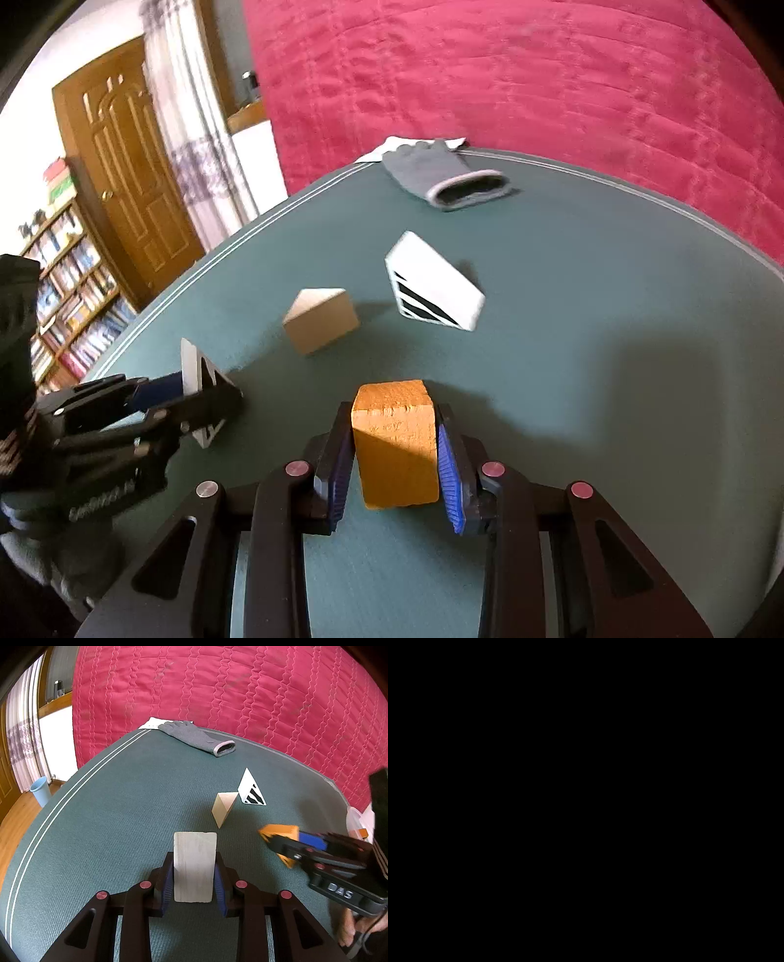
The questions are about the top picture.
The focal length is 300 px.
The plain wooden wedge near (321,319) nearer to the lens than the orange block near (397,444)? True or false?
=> False
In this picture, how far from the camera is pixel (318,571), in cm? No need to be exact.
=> 9 cm
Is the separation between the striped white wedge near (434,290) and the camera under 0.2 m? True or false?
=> True
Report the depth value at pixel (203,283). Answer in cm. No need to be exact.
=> 26 cm
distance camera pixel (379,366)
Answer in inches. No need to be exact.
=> 6 in
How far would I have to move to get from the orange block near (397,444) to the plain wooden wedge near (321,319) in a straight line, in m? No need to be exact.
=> 0.09 m
